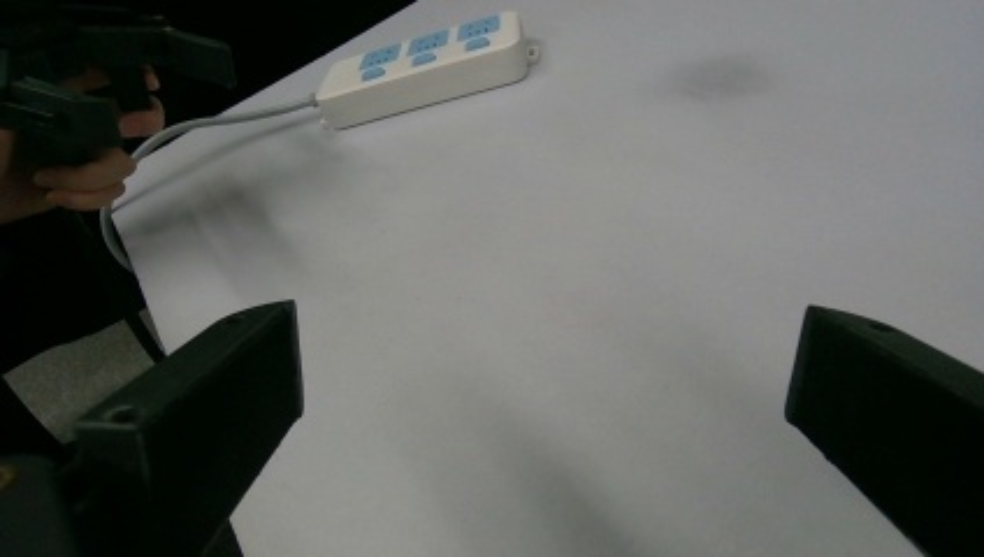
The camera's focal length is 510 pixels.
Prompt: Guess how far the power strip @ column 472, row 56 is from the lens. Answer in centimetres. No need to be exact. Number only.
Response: 35

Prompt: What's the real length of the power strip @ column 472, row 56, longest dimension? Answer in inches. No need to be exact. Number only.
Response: 6

